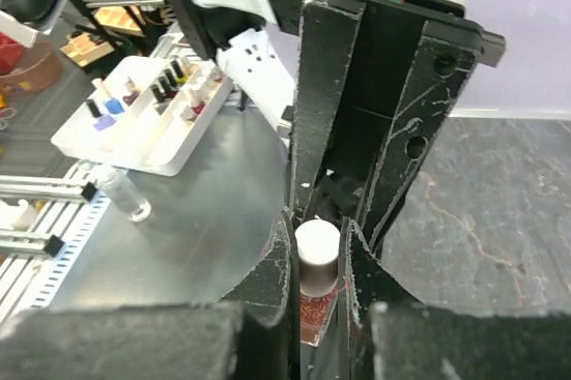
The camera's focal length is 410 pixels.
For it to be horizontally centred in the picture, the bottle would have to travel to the right.
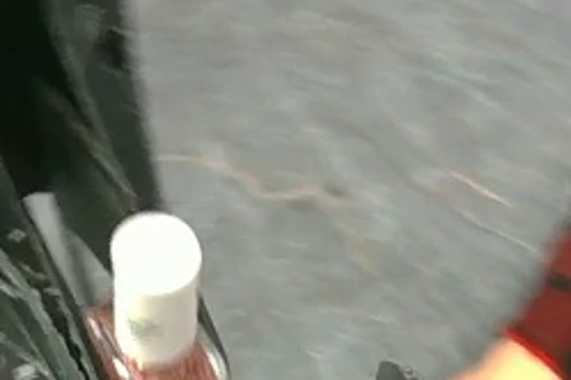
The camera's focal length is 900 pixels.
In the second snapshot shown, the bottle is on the left.
